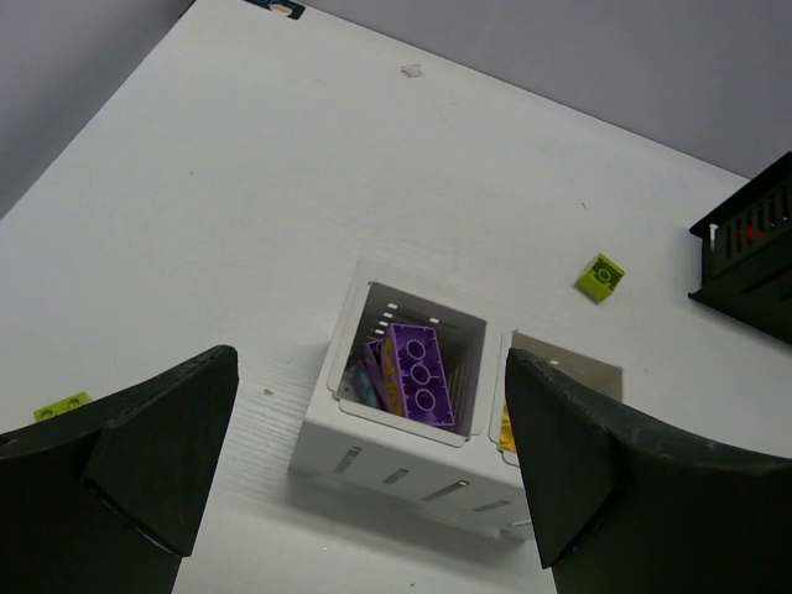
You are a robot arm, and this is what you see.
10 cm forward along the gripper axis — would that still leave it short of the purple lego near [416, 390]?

No

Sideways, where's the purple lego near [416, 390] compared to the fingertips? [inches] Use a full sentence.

To line the gripper up with the purple lego near [416, 390], it needs to move 0.9 in to the right.

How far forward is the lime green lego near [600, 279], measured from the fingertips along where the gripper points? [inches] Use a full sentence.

To be level with the lime green lego near [600, 279], the gripper must still advance 9.5 in.

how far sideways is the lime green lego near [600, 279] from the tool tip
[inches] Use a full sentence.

The off-center distance of the lime green lego near [600, 279] from the gripper centerline is 8.5 in to the right.

